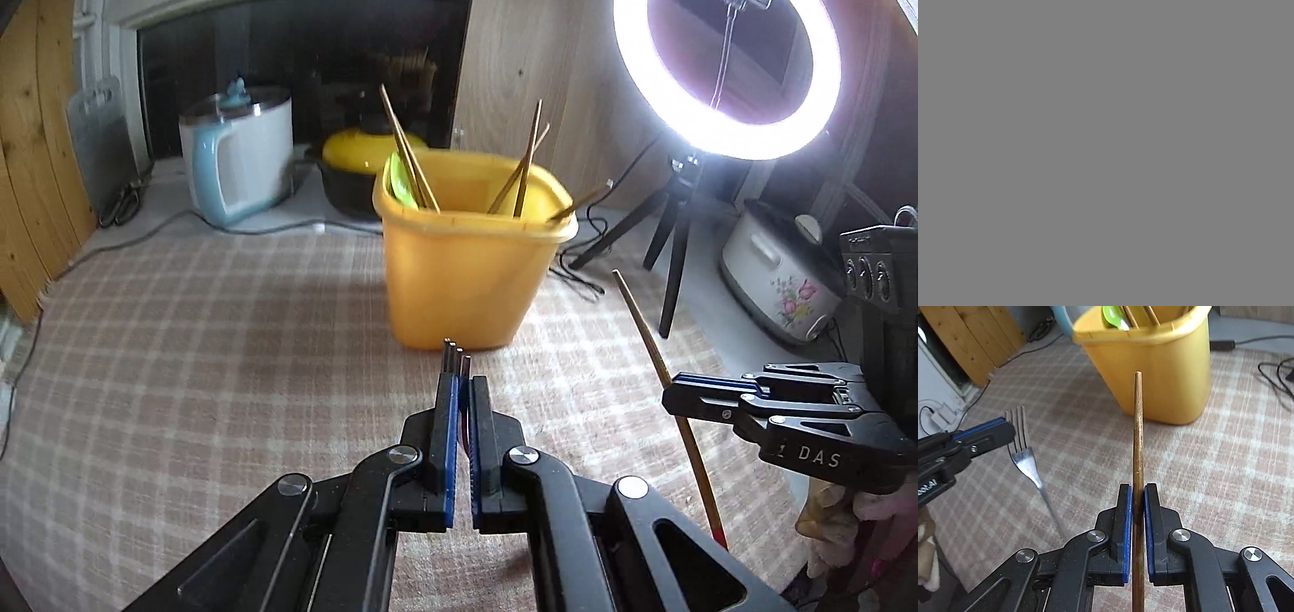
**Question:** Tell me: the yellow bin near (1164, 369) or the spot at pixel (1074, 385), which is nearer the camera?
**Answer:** the yellow bin near (1164, 369)

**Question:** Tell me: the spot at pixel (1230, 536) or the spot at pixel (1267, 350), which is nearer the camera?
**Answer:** the spot at pixel (1230, 536)

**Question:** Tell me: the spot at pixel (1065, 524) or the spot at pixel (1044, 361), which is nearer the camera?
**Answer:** the spot at pixel (1065, 524)

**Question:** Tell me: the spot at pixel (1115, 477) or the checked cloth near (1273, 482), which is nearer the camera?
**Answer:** the checked cloth near (1273, 482)

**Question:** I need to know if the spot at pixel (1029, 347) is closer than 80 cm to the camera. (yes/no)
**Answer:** yes

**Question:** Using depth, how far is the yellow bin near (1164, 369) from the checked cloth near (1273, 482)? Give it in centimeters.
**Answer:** 16.0 cm

